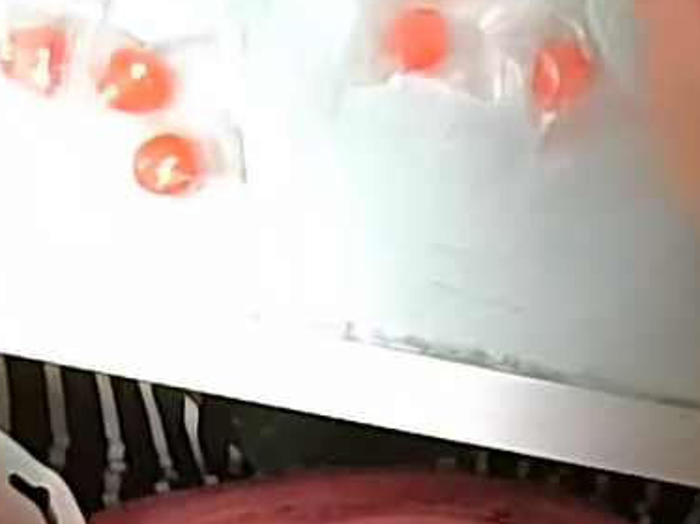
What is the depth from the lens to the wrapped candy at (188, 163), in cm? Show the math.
Edges: (131, 163), (242, 163)
Real span parallel to the image plane ≈ 3.4 cm
Span in the image = 242 - 131 = 111 px
Focal length ≈ 1210 px
Depth = focal length * real span / span in the image = 1210 * 3.4 / 111 = 37.1 cm
